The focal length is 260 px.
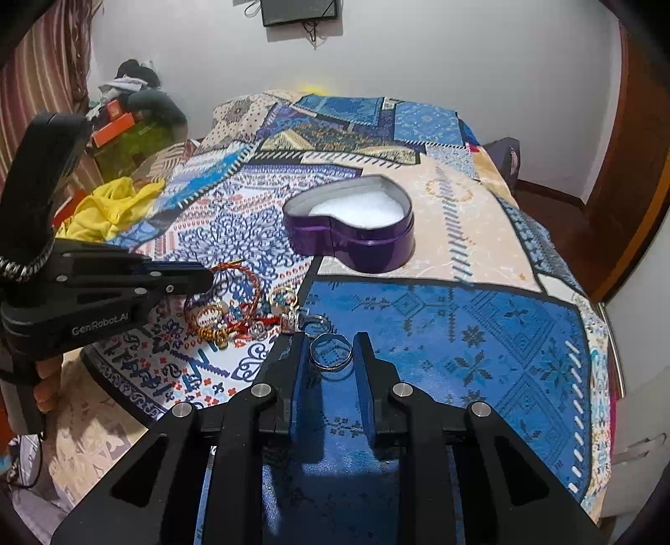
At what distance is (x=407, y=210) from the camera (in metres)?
0.176

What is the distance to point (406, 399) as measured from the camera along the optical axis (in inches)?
2.77

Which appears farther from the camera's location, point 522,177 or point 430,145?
point 522,177

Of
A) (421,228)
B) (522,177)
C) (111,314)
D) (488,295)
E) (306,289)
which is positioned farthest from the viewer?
(522,177)

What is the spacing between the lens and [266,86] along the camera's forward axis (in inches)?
46.56

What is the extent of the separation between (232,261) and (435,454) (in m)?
0.196

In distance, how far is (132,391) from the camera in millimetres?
113

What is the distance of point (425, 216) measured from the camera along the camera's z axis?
0.216 m

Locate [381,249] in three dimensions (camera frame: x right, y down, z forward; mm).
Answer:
(35, -17, 160)

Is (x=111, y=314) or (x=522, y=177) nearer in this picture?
(x=111, y=314)

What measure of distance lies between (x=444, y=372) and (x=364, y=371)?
0.051 metres

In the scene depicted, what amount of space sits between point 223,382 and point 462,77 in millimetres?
1606

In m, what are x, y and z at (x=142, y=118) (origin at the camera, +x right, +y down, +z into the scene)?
(-1.146, -0.986, 1.074)

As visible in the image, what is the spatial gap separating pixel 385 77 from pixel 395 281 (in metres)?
1.424

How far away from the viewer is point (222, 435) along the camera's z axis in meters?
0.055

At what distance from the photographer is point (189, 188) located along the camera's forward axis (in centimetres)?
30.2

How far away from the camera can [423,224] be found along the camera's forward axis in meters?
0.206
